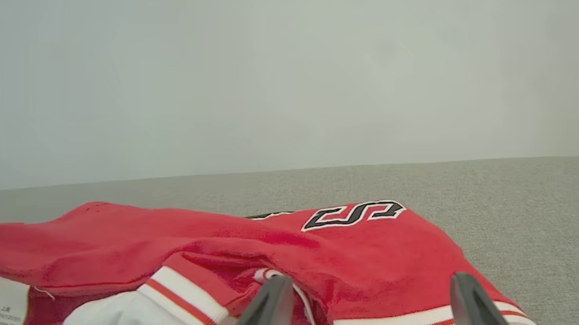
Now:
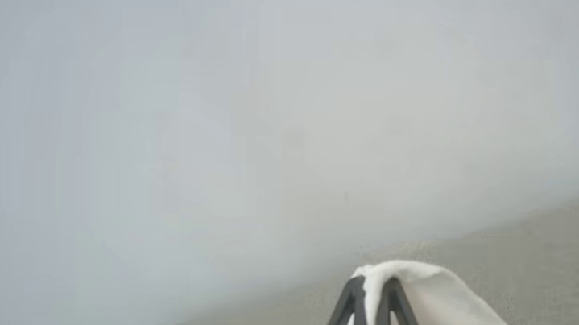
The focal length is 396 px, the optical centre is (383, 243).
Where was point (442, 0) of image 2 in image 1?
out of view
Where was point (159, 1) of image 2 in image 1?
out of view
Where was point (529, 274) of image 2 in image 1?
[413, 173]
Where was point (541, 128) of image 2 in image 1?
[441, 90]
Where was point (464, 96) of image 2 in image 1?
[388, 38]
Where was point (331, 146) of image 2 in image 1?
[257, 43]
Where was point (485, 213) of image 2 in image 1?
[378, 157]
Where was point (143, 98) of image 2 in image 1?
out of view
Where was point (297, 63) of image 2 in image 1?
out of view
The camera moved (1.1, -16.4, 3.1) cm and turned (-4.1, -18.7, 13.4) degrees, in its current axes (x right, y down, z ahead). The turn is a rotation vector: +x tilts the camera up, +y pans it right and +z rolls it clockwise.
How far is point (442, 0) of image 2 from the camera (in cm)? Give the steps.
Same point in image 1: out of view, so can't triangulate
Depth by eye ≈ 42.9 cm
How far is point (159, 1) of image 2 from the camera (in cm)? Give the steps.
Same point in image 1: out of view, so can't triangulate
Depth by eye ≈ 45.1 cm
